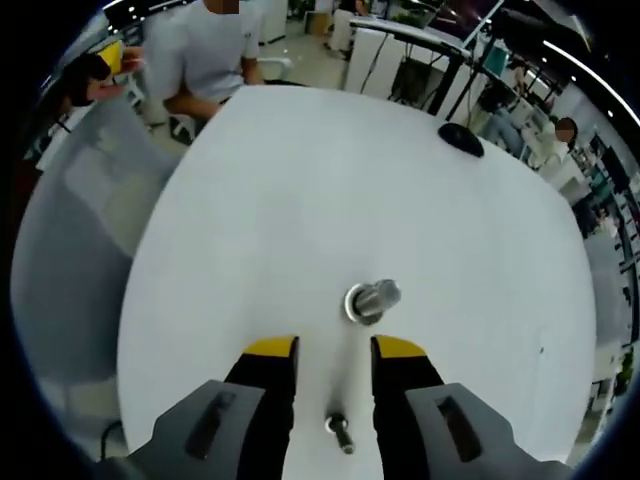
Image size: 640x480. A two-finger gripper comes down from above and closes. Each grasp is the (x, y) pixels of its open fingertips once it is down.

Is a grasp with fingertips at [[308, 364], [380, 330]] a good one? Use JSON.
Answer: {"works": false, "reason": "misses"}

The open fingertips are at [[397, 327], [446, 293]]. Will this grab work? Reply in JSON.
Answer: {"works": false, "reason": "misses"}

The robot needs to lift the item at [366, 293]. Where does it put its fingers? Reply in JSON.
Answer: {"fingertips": [[351, 276], [394, 324]]}

